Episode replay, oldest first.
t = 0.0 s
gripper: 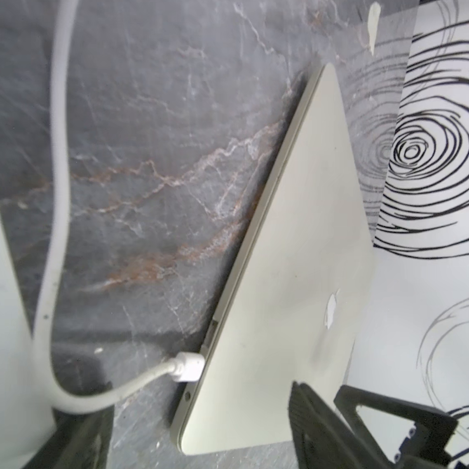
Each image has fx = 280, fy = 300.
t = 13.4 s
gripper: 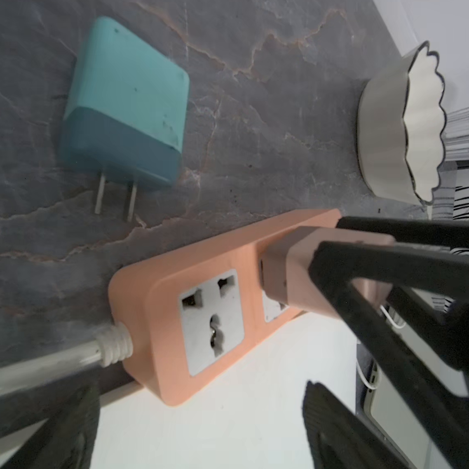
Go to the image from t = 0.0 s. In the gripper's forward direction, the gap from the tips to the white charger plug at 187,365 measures 18 mm.
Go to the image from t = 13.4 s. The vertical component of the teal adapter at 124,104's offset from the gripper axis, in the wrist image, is 84 mm up.
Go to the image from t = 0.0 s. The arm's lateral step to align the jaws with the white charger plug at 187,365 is 5 mm to the left.
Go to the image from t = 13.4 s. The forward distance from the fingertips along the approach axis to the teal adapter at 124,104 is 42 mm.
